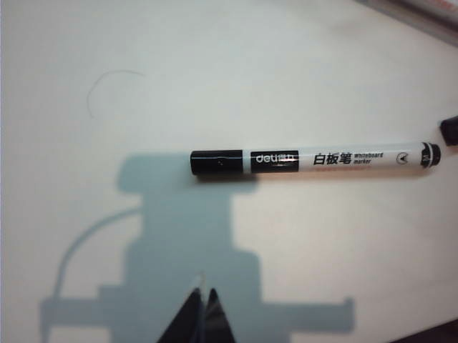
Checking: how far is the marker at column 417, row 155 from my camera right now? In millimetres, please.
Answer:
184 millimeters.
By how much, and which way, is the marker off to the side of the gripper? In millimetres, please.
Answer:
111 millimeters right.
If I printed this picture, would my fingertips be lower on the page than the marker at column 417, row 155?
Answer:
Yes.
